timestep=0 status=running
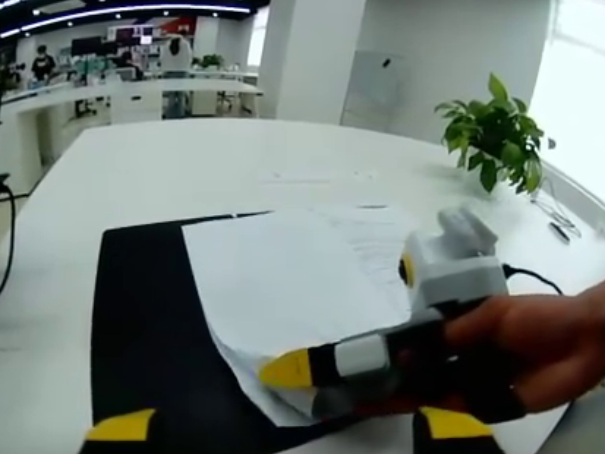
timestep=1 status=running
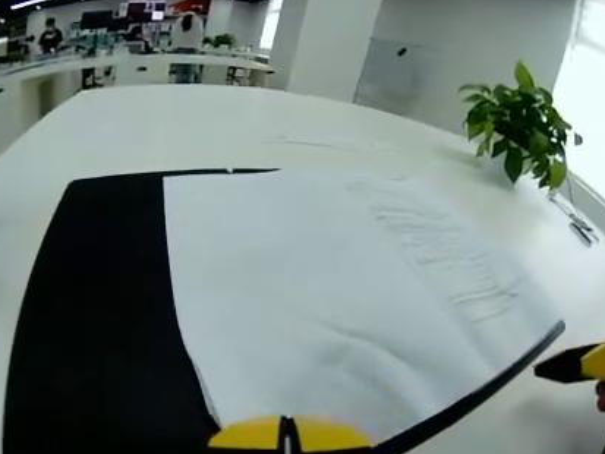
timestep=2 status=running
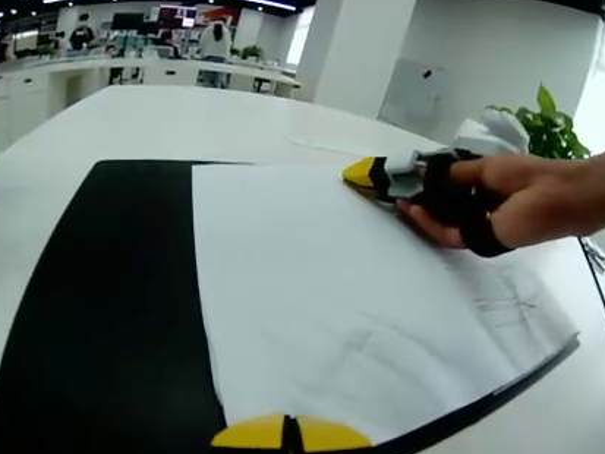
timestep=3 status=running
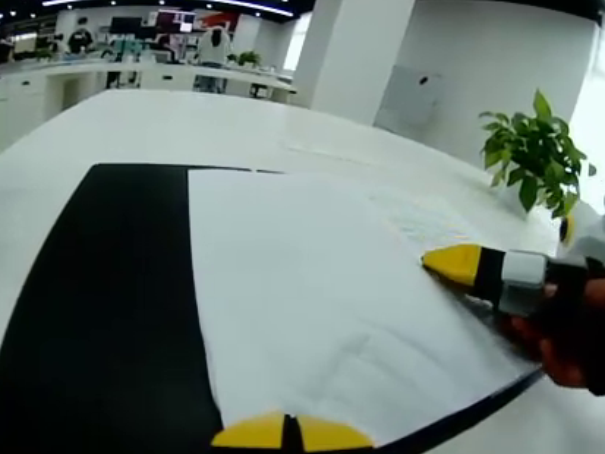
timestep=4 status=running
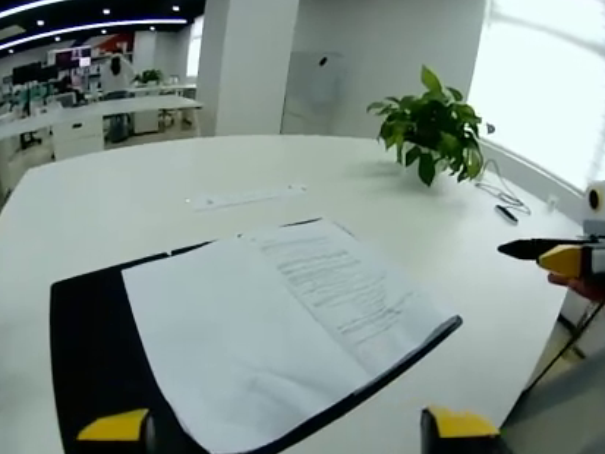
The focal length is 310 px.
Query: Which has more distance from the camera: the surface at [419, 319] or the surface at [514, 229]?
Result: The surface at [514, 229].
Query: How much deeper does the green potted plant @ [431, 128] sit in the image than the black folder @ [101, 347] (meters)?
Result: 0.61 m.
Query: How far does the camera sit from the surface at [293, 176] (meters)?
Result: 0.81 m.
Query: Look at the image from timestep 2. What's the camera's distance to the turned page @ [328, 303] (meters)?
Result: 0.18 m.
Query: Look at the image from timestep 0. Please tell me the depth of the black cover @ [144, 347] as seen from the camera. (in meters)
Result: 0.22 m.
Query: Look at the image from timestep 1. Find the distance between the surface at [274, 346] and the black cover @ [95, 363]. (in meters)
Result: 0.10 m.
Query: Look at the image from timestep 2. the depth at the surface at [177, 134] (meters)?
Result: 0.41 m.
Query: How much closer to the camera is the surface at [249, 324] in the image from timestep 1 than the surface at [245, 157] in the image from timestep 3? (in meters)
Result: 0.23 m.
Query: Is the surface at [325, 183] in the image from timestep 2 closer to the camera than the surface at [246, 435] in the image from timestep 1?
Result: No.
